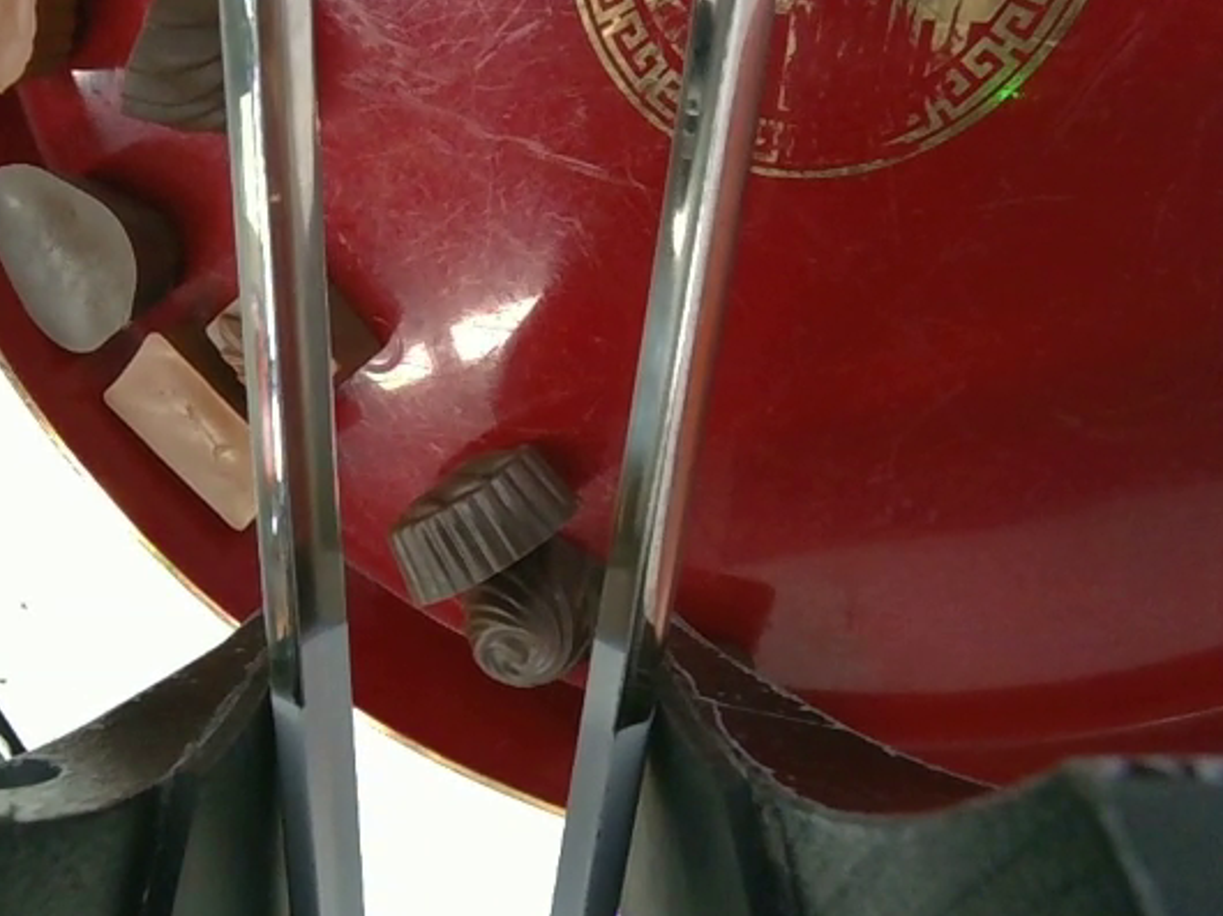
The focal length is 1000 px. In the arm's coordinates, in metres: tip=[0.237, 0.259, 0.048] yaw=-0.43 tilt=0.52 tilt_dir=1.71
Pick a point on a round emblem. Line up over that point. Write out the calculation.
Round emblem: pixel (931, 1)
Where the gripper would land: (497, 527)
Error right in the image ~ 0.053 m
Error up in the image ~ 0.079 m
Image right, in the arm's axes = (cos(yaw), sin(yaw)) = (cos(-0.43), sin(-0.43)) = (0.909, -0.417)
Image up, in the arm's axes = (-sin(yaw), cos(yaw)) = (0.417, 0.909)
Move = error right * image right + error up * image up = 0.053 * (0.909, -0.417) + 0.079 * (0.417, 0.909) = (0.081, 0.050) m
Target = tip + move = (0.237, 0.259) + (0.081, 0.050) = (0.318, 0.309) m
Length of the move = sqrt(0.081**2 + 0.050**2) = 0.095 m
Already lined up (within 0.02 m)? 0.095 >= 0.02, so no
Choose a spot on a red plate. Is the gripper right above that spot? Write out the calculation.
Red plate: pixel (1074, 536)
Where the gripper would land: (497, 527)
Error right in the image ~ 0.089 m
Error up in the image ~ 0.002 m
Image right, in the arm's axes = (cos(yaw), sin(yaw)) = (cos(-0.43), sin(-0.43)) = (0.909, -0.417)
Image up, in the arm's axes = (-sin(yaw), cos(yaw)) = (0.417, 0.909)
Move = error right * image right + error up * image up = 0.089 * (0.909, -0.417) + 0.002 * (0.417, 0.909) = (0.082, -0.035) m
Target = tip + move = (0.237, 0.259) + (0.082, -0.035) = (0.319, 0.224) m
Length of the move = sqrt(0.082**2 + (-0.035)**2) = 0.089 m
Lined up (within 0.02 m)? 0.089 >= 0.02, so no
